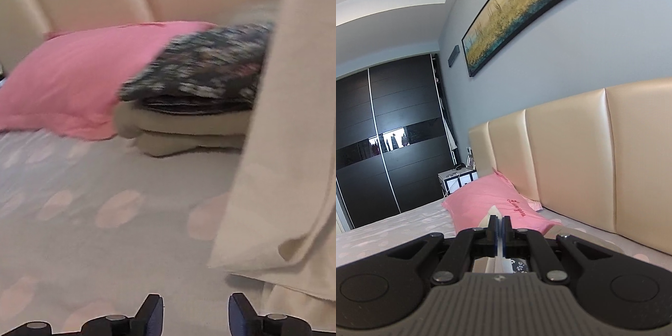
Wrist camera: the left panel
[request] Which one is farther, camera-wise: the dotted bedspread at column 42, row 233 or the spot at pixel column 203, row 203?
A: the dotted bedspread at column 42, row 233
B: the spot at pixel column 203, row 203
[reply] A: the dotted bedspread at column 42, row 233
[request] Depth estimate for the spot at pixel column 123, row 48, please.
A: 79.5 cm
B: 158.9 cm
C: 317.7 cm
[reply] A: 79.5 cm
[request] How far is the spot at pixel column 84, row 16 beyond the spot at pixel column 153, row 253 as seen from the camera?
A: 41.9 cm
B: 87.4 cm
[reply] B: 87.4 cm
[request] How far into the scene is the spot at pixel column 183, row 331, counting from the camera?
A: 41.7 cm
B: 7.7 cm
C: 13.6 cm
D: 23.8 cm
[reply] D: 23.8 cm
